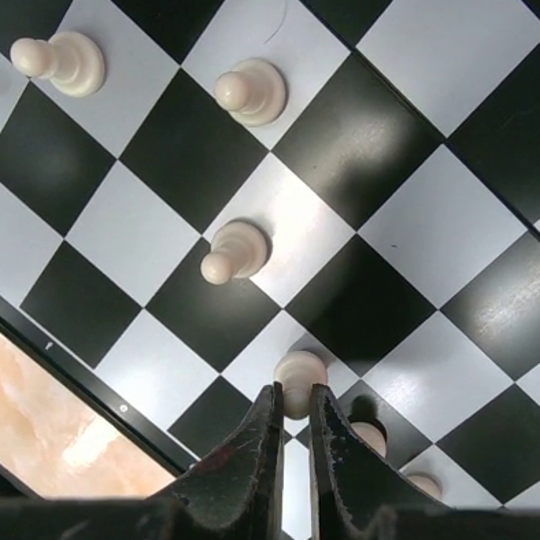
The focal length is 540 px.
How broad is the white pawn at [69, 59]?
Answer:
2.2 centimeters.
